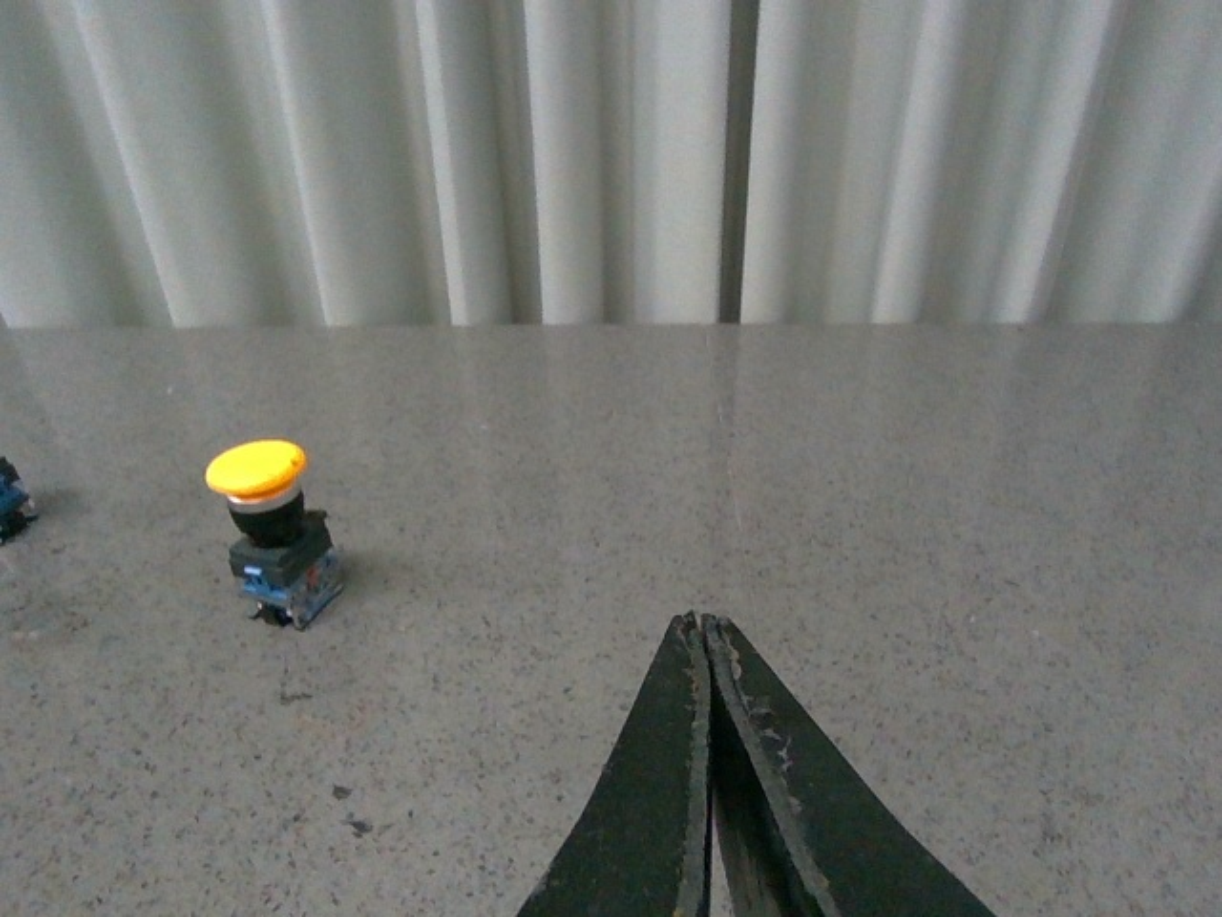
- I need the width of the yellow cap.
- roughly 3.8 centimeters
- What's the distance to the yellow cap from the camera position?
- roughly 31.4 centimeters
